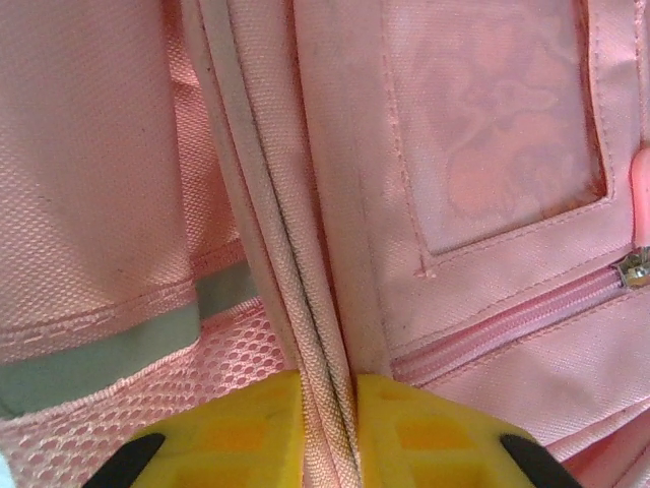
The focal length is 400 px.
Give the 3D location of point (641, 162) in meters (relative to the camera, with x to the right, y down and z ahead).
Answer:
(0.104, -0.027, 0.130)

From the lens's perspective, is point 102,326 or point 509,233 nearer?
point 102,326

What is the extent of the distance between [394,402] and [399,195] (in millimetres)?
52

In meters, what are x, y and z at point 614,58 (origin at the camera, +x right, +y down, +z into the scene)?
(0.094, -0.060, 0.128)

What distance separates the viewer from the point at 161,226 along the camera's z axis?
0.088 m

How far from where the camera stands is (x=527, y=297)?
12.0 cm

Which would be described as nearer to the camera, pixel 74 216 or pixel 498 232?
pixel 74 216

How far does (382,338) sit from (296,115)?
0.056m

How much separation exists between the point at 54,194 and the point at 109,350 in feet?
0.109

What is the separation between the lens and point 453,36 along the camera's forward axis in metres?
0.114

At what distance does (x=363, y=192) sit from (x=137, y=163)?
51mm

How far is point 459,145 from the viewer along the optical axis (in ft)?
0.384

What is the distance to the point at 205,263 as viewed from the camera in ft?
0.336

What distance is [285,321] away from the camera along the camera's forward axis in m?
0.089

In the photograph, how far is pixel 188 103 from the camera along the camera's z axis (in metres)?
0.096

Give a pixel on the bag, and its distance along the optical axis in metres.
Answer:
(488, 132), 0.121 metres

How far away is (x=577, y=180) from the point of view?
13.0cm

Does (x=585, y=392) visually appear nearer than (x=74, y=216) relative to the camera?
No
